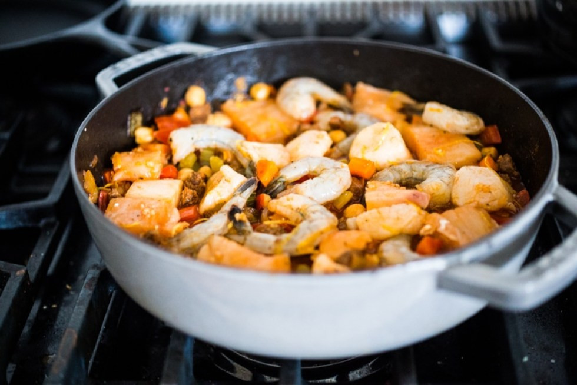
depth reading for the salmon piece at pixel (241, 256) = 44.6 cm.
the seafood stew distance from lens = 52.3 cm.
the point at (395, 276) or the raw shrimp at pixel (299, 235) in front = The point at (395, 276).
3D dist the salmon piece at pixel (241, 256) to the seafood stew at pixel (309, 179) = 9.5 cm.
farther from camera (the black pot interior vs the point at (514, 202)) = The black pot interior.
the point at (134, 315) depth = 52.5 cm.
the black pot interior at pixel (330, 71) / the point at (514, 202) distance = 19.2 cm.
